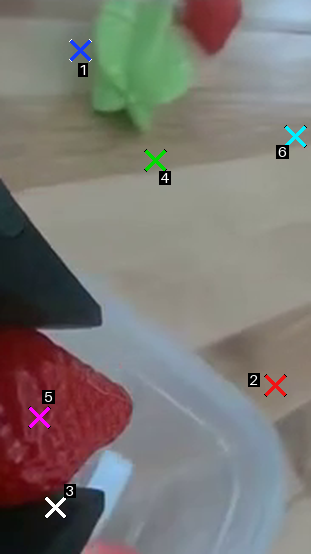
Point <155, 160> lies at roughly 279 mm from the camera.
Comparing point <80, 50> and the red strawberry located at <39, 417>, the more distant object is point <80, 50>.
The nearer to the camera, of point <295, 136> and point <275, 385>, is point <275, 385>.
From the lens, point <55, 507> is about 92 mm away.
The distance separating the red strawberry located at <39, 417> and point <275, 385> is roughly 181 mm.
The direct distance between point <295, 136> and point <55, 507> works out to 301 mm.
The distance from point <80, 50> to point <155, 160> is 66 mm.
